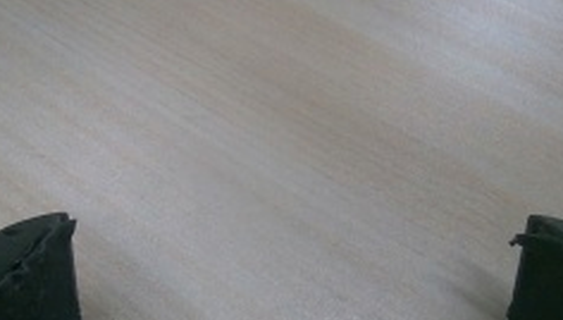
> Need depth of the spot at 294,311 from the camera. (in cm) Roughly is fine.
10
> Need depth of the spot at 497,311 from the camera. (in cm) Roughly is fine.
10
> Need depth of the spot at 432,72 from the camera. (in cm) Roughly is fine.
14
